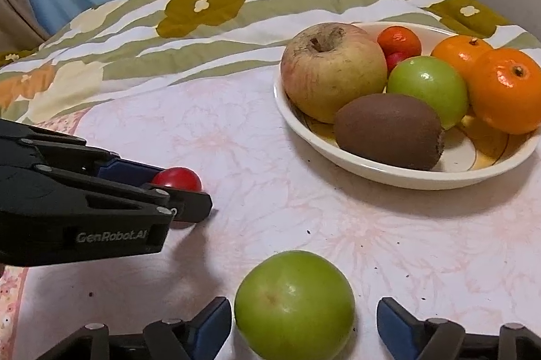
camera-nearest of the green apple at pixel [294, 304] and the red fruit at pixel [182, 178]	The green apple.
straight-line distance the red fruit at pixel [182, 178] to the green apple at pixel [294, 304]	119 mm.
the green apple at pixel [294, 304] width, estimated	51 mm.
